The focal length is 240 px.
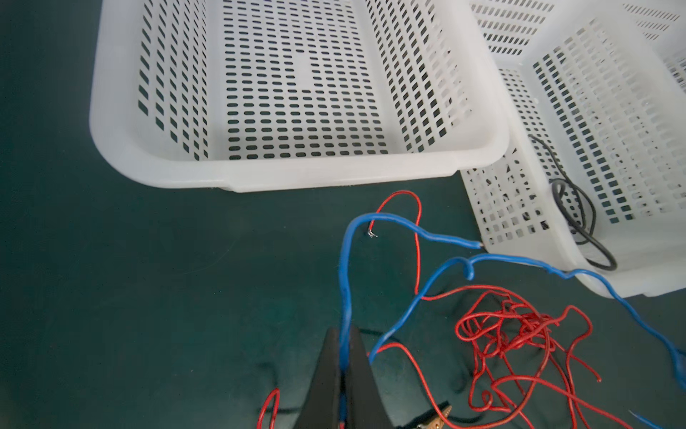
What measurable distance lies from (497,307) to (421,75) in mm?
239

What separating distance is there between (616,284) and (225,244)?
11.42 inches

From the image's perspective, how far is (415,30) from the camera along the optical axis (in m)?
0.256

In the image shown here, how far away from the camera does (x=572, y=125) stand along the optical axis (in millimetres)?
341

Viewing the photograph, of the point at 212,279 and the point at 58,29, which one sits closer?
the point at 212,279

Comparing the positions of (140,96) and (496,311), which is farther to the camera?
(496,311)

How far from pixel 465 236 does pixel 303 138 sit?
0.674ft

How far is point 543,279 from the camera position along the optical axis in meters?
0.276

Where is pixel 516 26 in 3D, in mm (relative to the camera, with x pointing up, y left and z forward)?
(240, -255, 345)

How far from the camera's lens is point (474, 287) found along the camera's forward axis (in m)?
0.250

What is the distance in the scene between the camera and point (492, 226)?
24.6 cm

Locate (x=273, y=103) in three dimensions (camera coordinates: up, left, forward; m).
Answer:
(0.103, 0.070, 0.260)

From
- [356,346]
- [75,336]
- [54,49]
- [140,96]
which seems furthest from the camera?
[54,49]

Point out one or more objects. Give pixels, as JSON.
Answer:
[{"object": "blue cable", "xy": [386, 216]}]

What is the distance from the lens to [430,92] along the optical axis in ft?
0.793

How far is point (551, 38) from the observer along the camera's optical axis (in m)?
0.357

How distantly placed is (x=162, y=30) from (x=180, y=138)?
74 millimetres

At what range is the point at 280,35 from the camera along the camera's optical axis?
293 millimetres
